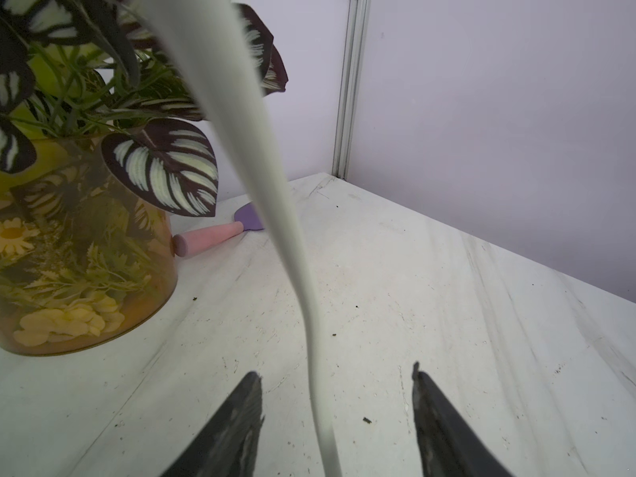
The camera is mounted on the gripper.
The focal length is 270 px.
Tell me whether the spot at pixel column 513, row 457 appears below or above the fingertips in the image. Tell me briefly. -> The spot at pixel column 513, row 457 appears below the fingertips in the image.
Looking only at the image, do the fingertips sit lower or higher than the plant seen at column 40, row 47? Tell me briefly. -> The fingertips are lower in the image.
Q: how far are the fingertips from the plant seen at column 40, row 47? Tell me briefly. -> My estimate: 17.8cm.
